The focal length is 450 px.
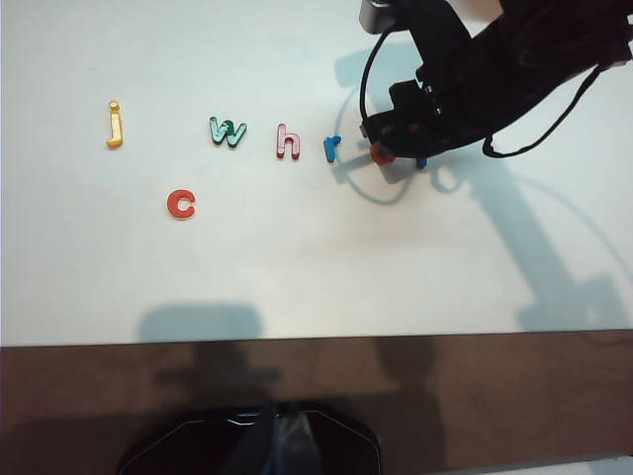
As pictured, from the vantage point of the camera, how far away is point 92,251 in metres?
0.363

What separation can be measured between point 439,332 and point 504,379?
29.46 inches

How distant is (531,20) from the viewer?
0.793 feet

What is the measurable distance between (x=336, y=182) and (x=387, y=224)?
6.0 centimetres

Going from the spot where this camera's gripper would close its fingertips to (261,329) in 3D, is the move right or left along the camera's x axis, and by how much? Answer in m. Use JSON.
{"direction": "left", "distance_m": 0.043}

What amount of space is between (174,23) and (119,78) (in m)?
0.076

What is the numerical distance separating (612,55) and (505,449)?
3.300 feet

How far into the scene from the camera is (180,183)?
0.388 metres

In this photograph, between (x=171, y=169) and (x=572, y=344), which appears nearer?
(x=171, y=169)

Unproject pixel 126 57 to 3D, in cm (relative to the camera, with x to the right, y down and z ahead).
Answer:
(-18.0, -16.4, 40.8)

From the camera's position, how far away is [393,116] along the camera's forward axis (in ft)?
1.003

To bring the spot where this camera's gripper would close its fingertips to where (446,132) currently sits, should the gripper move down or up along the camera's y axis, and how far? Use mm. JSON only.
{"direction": "up", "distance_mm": 115}

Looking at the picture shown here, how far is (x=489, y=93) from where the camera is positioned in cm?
28.7

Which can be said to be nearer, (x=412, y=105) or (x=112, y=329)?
(x=412, y=105)

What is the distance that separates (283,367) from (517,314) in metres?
0.722

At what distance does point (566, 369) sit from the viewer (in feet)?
3.430

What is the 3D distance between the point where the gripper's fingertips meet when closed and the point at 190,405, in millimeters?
1033

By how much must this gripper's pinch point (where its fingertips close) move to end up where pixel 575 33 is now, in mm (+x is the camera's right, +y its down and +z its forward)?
(137, -143, 134)

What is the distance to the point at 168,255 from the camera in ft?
1.221

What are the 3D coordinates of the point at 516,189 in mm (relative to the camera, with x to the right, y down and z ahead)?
(187, -48, 440)

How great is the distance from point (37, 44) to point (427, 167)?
37.0 centimetres

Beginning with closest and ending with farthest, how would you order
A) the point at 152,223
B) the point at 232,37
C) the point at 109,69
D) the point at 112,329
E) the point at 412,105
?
the point at 412,105, the point at 112,329, the point at 152,223, the point at 109,69, the point at 232,37

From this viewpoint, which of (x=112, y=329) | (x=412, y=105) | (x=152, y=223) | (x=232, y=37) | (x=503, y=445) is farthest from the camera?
(x=503, y=445)

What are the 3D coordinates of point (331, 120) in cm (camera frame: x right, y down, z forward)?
(0.7, -11.3, 42.6)

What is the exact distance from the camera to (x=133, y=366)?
1.024 meters

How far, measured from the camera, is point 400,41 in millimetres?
460
